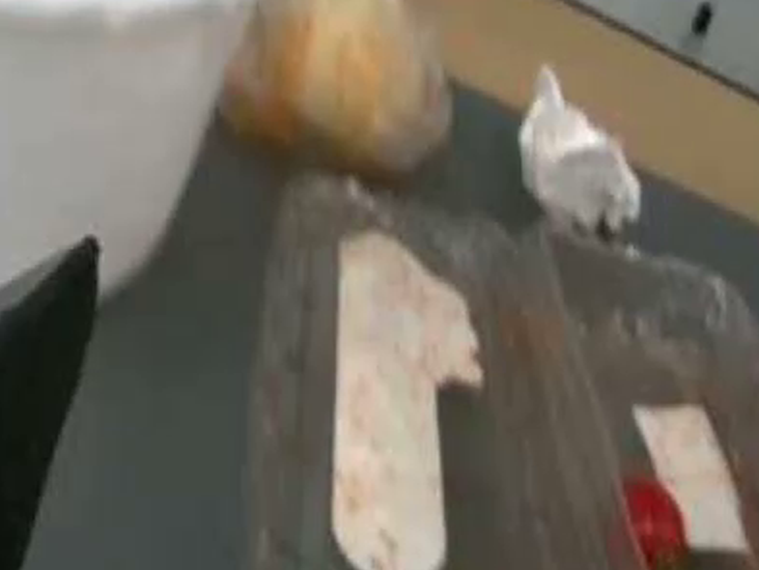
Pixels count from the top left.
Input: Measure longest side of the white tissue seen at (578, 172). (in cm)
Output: It comes to about 7.5 cm.
